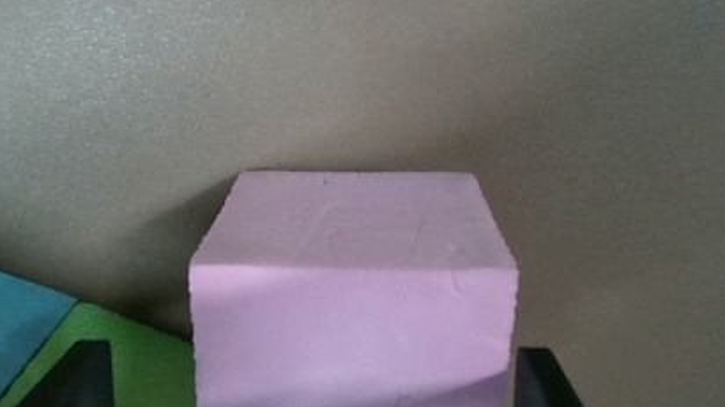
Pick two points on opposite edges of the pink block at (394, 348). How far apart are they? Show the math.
Real span: about 6.2 cm
Edge pixels: (195, 345), (510, 350)
Apparent span = sqrt((510 - 195)^2 + (350 - 345)^2) = 315 px
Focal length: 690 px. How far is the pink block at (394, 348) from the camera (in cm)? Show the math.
Depth = focal length * real span / apparent span = 690 * 6.2 / 315 = 13.6 cm
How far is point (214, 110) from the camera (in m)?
0.184
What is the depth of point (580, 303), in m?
0.198
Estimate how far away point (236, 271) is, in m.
0.132
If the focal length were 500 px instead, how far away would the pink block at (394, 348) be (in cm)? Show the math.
Depth = focal length * real span / apparent span = 500 * 6.2 / 315 = 9.8 cm
